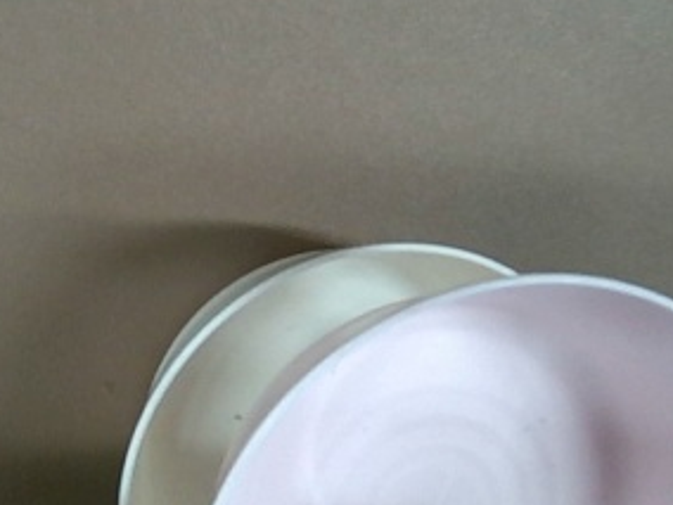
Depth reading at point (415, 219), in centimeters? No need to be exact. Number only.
24
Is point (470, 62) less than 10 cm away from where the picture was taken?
no
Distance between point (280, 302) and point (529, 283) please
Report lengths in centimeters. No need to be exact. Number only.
7
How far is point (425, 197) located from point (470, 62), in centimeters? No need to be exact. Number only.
3
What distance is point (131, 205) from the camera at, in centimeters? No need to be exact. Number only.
21
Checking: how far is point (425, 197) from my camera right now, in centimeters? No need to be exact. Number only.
24
